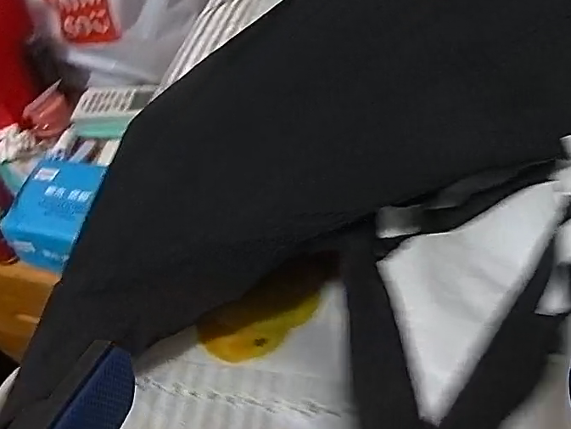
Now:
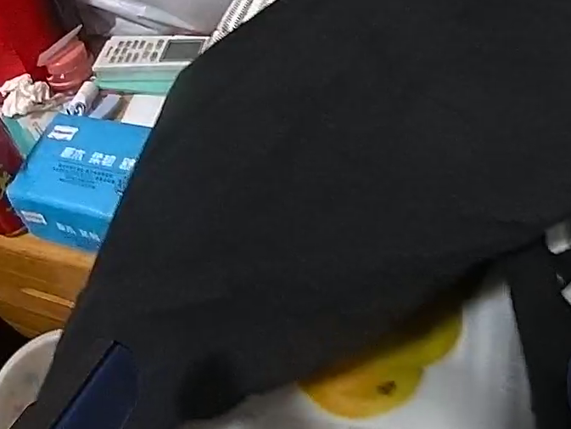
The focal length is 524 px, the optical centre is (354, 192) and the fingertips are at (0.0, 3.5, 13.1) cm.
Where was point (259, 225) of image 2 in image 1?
[175, 227]
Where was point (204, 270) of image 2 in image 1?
[137, 260]
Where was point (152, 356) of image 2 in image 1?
[97, 326]
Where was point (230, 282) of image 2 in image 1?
[153, 267]
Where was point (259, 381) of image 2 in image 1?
[169, 329]
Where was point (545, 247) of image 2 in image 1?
[373, 233]
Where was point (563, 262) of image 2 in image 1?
[387, 243]
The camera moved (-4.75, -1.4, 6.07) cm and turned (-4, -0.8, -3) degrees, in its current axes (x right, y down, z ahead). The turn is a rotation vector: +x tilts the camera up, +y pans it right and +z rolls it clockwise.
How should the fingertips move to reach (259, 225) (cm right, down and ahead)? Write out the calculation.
Same point in image 1: (175, 227)
Lens distortion: too large to triangulate
Depth by eye ~ 16.6 cm
Right of the camera = (x - centre x) * depth / focal length = (259 - 354) * 16.6 / 524 = -3.0 cm
Down from the camera = (y - centre y) * depth / focal length = (225 - 192) * 16.6 / 524 = 1.0 cm
Offset = (right, down, depth) - fingertips = (-3.0, 1.0, 16.6) - (0.0, 3.5, 13.1) = (-3.0, -2.5, 3.5) cm
Would closing now pinch that exact spot? no
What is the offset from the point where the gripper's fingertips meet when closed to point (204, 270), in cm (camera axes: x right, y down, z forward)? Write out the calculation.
Same point in image 1: (137, 260)
Lens distortion: too large to triangulate
Depth by eye ~ 15.9 cm
Right of the camera ~ -4.7 cm
Down from the camera ~ 2.5 cm
Offset = (right, down, depth) - fingertips = (-4.7, 2.5, 15.9) - (0.0, 3.5, 13.1) = (-4.7, -1.0, 2.8) cm
Would closing now pinch that exact spot? no
